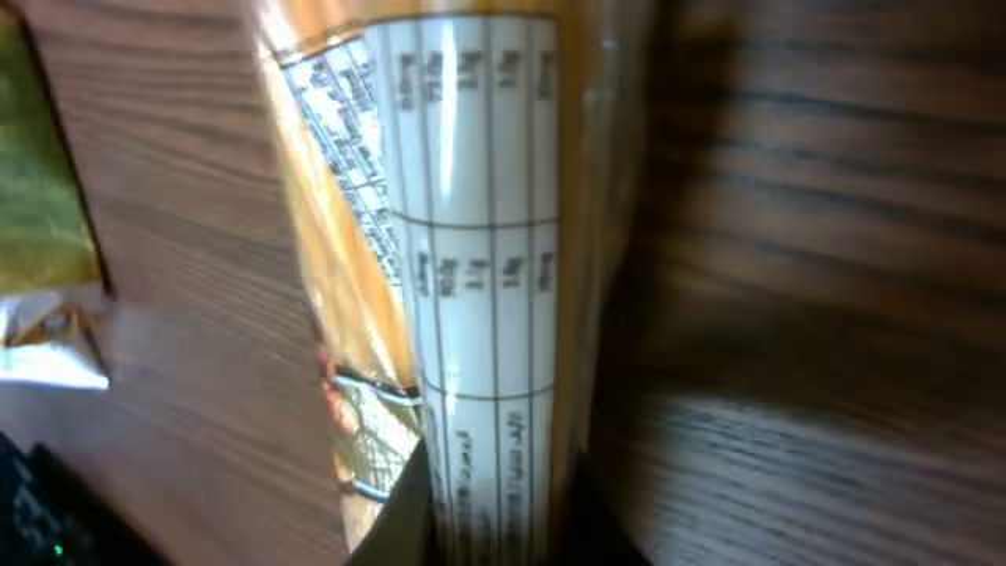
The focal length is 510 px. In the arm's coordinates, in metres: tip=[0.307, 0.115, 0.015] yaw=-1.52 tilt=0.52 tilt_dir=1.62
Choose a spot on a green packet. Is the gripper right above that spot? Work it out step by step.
Green packet: at (51, 266)
Going straight down, the gripper lands at: (557, 391)
Gap right in the picture ~ -0.232 m
Gap up in the picture ~ -0.013 m, after correcting for the viewing angle (in raw pixels, the point is above the landing spot)
Picture right, in the arm's axes = (cos(yaw), sin(yaw)) = (cos(-1.52), sin(-1.52)) = (0.051, -0.999)
Picture up, in the arm's axes = (-sin(yaw), cos(yaw)) = (0.999, 0.051)
Move = gap right * picture right + gap up * picture up = -0.232 * (0.051, -0.999) + (-0.013) * (0.999, 0.051) = (-0.025, 0.231) m
Goal = tip + move = (0.307, 0.115) + (-0.025, 0.231) = (0.282, 0.346) m
Length of the move = sqrt((-0.025)**2 + 0.231**2) = 0.232 m
Lined up (within 0.02 m)? 0.232 >= 0.02, so no
